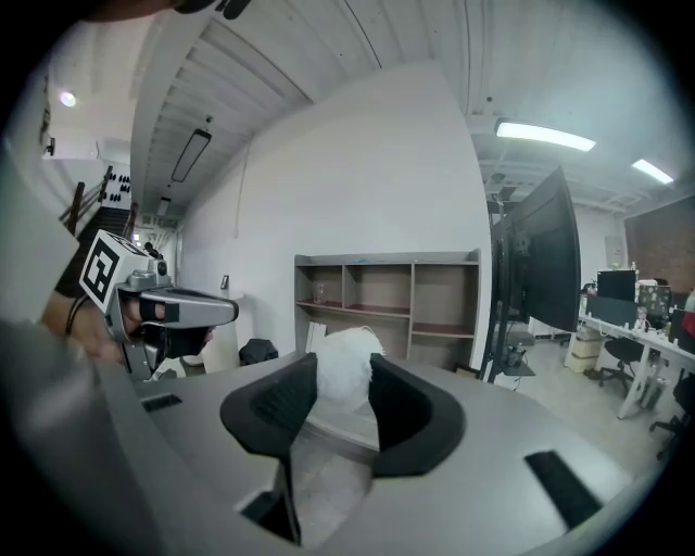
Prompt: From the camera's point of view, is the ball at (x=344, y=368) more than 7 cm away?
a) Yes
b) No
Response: a

